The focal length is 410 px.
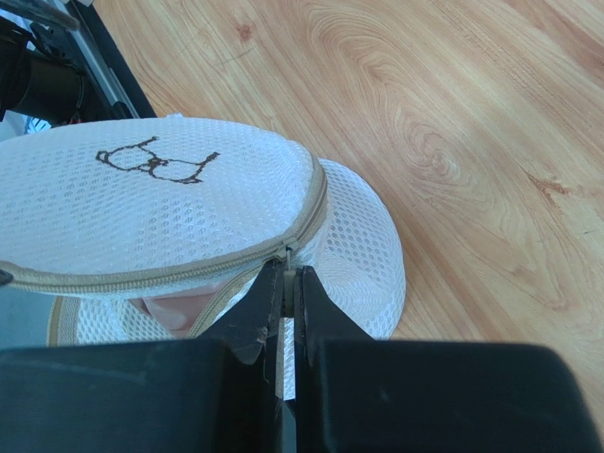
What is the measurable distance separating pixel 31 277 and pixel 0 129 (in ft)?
1.613

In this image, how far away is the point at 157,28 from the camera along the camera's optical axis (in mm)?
393

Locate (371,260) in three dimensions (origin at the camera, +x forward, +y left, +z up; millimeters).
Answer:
(214, -36, -18)

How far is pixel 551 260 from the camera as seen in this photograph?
0.238m

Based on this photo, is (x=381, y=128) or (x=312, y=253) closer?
(x=312, y=253)

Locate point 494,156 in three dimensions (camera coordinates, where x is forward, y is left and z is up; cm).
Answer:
(25.4, -11.9, 4.3)

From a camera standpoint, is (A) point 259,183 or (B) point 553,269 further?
(B) point 553,269

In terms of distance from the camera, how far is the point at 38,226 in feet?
0.475

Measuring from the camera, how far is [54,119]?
16.04 inches

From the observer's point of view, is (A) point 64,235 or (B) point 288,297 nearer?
(B) point 288,297

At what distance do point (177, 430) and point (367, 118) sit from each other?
0.283 metres

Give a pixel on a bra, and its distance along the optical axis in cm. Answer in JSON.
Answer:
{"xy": [153, 160], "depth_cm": 18.3}

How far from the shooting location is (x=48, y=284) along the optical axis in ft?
0.426

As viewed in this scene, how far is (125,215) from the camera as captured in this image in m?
0.153

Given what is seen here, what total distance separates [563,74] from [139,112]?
0.354 meters

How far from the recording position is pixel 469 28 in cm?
26.5

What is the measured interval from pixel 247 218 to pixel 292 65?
0.210 m

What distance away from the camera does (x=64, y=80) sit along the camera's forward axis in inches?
15.53
